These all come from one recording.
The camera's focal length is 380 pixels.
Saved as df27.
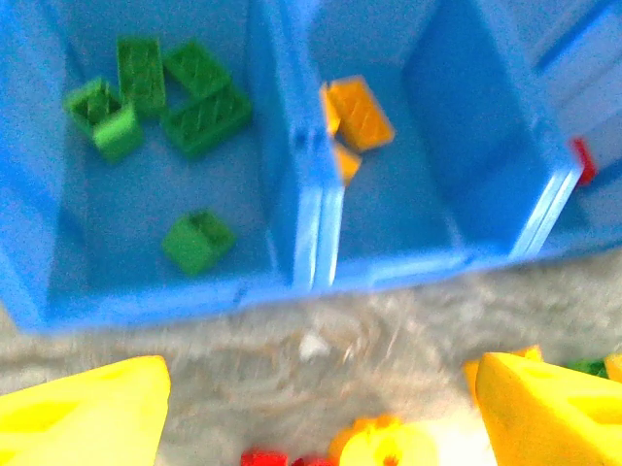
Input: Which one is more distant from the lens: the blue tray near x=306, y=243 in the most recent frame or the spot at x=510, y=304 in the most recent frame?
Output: spot at x=510, y=304 in the most recent frame
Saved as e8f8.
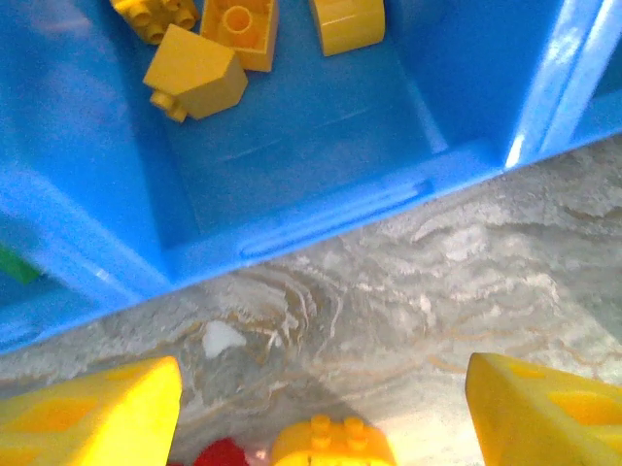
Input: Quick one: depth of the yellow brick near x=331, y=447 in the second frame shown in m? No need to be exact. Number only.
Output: 0.17
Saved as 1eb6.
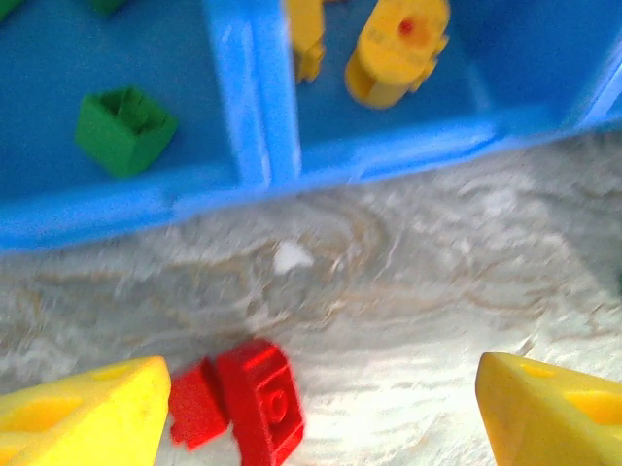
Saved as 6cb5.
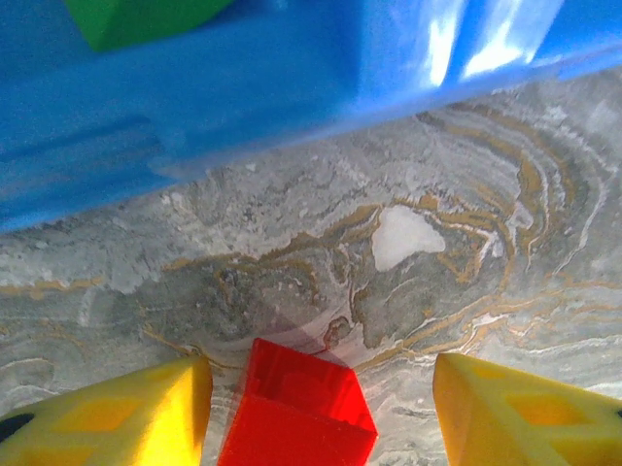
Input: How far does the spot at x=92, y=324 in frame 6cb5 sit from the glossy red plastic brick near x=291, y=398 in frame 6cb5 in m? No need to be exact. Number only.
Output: 0.06
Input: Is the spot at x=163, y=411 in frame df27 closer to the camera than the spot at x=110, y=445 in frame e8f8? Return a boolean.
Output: False
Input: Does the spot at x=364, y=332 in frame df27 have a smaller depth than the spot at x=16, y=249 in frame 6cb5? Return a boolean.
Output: False
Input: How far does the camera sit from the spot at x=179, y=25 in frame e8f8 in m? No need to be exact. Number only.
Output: 0.19
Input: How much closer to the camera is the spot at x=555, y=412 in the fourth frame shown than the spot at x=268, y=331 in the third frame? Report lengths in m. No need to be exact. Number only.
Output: 0.14
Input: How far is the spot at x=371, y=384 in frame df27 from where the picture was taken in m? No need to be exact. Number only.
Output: 0.27
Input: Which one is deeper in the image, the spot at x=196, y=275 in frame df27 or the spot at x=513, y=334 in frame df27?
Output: spot at x=513, y=334 in frame df27
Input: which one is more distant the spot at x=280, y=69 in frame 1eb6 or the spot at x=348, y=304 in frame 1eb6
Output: spot at x=348, y=304 in frame 1eb6
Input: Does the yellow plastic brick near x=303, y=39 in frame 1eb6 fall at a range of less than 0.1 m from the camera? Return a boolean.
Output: False
